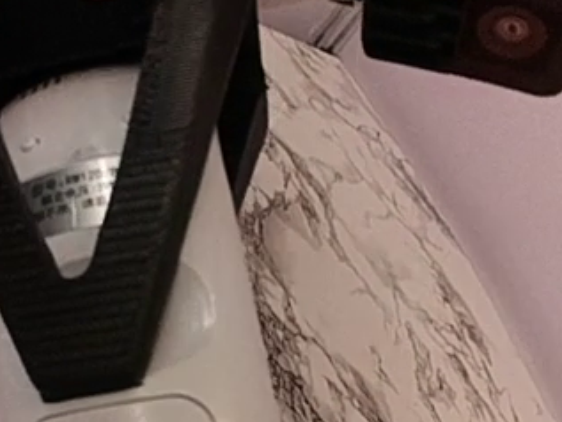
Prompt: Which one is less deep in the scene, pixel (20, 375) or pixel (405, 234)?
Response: pixel (20, 375)

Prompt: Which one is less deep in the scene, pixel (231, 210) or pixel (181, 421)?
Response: pixel (181, 421)

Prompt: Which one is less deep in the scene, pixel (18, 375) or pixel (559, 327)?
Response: pixel (18, 375)

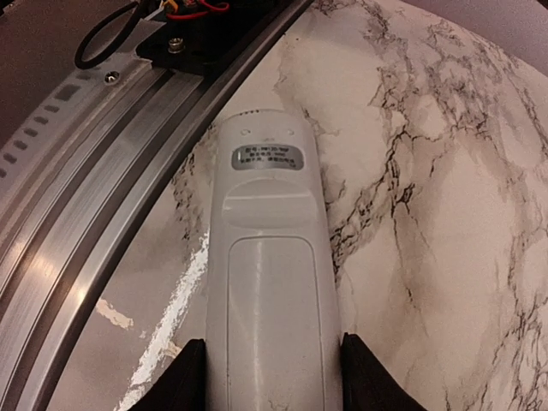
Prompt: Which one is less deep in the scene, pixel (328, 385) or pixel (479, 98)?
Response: pixel (328, 385)

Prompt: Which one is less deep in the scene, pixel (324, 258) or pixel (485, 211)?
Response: pixel (324, 258)

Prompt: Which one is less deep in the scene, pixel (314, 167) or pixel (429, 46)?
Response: pixel (314, 167)

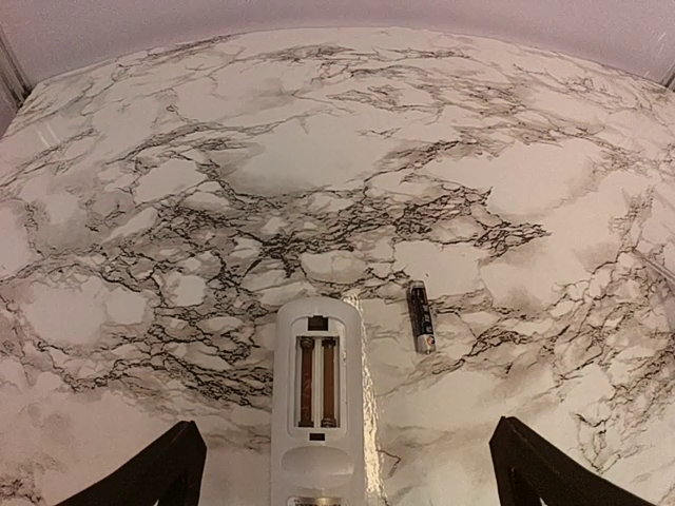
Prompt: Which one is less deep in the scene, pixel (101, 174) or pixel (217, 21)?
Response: pixel (101, 174)

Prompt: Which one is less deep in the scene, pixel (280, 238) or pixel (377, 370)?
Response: pixel (377, 370)

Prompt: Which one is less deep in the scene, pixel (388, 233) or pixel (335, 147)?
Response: pixel (388, 233)

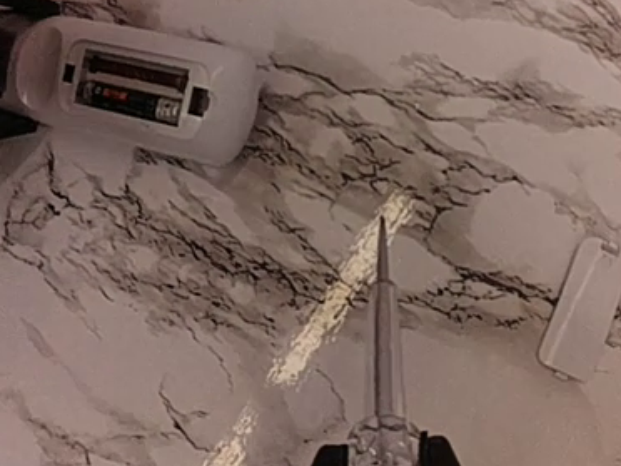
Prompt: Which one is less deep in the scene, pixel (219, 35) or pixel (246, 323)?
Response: pixel (246, 323)

